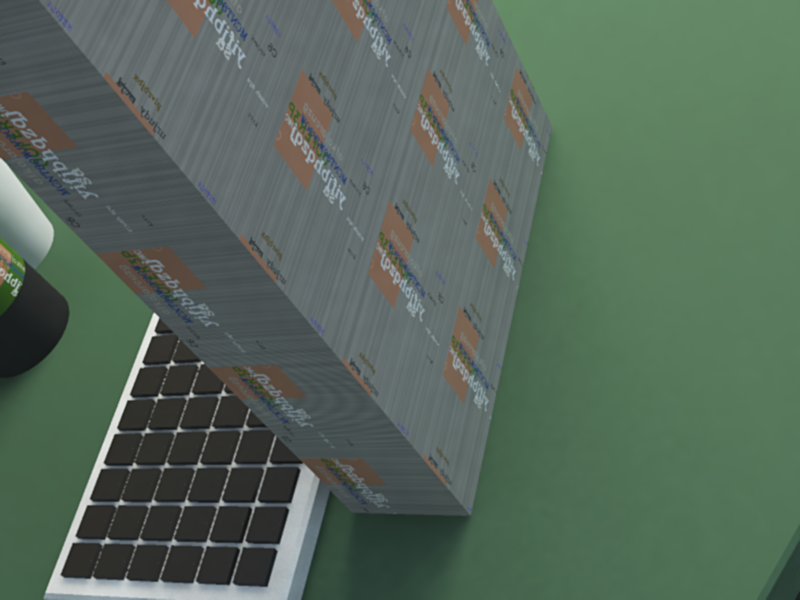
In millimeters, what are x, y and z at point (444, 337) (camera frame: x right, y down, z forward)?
(18, 15, 476)

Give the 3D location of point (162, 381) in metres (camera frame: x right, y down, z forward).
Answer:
(-0.118, 0.040, 0.591)

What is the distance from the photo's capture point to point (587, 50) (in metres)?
0.624

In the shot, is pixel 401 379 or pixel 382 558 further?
pixel 382 558

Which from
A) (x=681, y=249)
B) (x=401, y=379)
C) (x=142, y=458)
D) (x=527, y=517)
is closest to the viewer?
(x=401, y=379)

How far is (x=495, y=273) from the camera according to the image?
52.6 centimetres

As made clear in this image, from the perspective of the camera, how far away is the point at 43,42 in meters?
0.301

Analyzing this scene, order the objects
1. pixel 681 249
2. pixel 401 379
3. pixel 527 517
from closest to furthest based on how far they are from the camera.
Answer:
pixel 401 379 → pixel 527 517 → pixel 681 249

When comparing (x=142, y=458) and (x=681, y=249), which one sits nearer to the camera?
(x=681, y=249)

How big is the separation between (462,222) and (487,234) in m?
0.026

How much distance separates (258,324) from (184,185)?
7.1cm

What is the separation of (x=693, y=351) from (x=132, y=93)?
0.883 feet

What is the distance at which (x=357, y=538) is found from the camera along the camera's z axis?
1.660 ft

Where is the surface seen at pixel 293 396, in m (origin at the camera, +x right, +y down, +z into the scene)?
(-0.039, 0.035, 0.434)

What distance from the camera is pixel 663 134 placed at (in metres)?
0.567

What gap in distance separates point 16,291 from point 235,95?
0.329 metres

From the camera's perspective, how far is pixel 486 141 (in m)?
0.526

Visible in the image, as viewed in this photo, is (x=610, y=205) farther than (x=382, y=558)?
Yes

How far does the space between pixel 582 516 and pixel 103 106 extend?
252 mm

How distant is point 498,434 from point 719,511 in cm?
10.1

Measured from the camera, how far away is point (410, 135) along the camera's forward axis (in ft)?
1.509

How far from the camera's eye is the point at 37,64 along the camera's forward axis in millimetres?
308

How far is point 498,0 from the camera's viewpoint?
68.1 centimetres
